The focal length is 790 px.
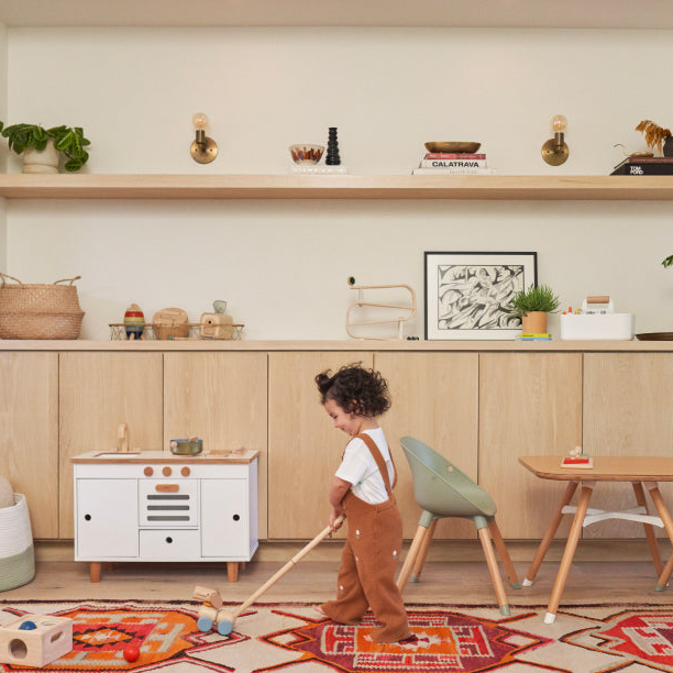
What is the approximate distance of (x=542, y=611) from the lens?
9.86 feet

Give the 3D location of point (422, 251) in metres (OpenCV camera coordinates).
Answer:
(0.47, -0.46, 4.32)

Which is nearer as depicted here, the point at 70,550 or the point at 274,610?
the point at 274,610

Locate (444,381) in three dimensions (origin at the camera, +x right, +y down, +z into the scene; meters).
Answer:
(0.52, 0.21, 3.80)

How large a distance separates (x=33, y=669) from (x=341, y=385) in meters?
1.33

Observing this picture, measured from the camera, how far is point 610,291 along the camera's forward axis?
4298 millimetres

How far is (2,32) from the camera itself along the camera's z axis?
170 inches

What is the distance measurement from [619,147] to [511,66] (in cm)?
74

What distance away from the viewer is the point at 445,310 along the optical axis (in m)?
4.28

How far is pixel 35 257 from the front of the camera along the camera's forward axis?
4.37m

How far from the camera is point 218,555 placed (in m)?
3.51

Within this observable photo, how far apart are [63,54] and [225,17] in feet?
3.07

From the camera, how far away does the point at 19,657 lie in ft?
8.33

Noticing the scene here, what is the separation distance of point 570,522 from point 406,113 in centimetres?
231

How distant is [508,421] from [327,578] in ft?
3.71

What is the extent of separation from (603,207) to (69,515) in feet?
10.5

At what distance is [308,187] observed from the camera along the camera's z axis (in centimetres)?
399

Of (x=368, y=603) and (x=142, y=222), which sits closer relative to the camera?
(x=368, y=603)

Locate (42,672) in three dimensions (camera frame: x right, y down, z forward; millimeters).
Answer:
(-904, 1034, 2442)

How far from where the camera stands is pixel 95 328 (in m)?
4.35

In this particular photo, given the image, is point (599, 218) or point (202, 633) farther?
point (599, 218)
